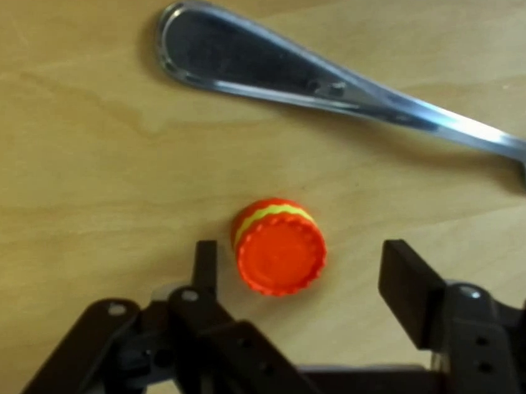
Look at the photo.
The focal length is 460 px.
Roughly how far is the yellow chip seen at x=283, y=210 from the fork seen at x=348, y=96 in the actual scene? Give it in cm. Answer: The yellow chip seen at x=283, y=210 and the fork seen at x=348, y=96 sit about 4.3 centimetres from each other.
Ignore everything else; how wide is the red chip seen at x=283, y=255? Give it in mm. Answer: Width-wise, the red chip seen at x=283, y=255 comes in at 31 millimetres.
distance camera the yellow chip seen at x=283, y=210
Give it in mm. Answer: The camera is separated from the yellow chip seen at x=283, y=210 by 157 millimetres.
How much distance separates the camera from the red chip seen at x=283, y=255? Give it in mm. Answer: The camera is separated from the red chip seen at x=283, y=255 by 158 millimetres.
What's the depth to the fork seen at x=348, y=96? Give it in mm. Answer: Looking through the camera, the fork seen at x=348, y=96 is about 148 millimetres away.
